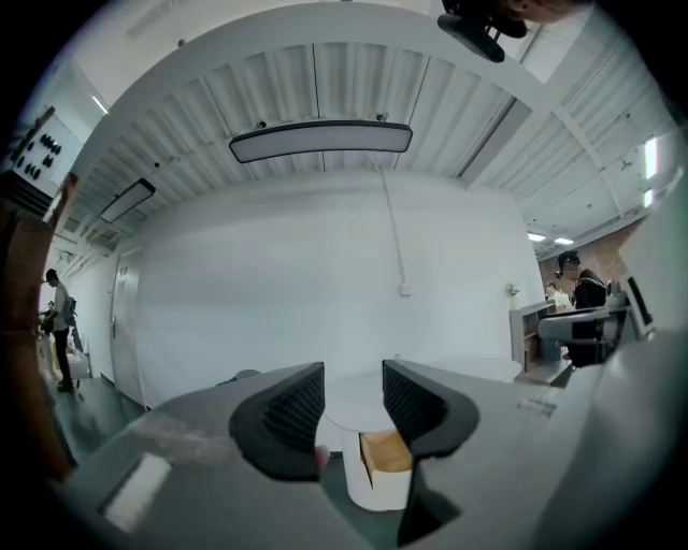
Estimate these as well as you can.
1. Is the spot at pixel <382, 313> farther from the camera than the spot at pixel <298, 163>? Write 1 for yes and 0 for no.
0
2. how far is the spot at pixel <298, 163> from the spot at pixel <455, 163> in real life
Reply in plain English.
I'd say 165.2 cm.
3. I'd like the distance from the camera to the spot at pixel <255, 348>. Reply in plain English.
Somewhere near 107.4 cm.
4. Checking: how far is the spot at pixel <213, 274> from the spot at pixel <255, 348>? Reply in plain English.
Straight line: 75.4 cm.
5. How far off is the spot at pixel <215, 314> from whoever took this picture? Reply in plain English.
I'd estimate 111.3 cm.
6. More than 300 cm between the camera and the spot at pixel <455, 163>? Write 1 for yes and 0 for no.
0
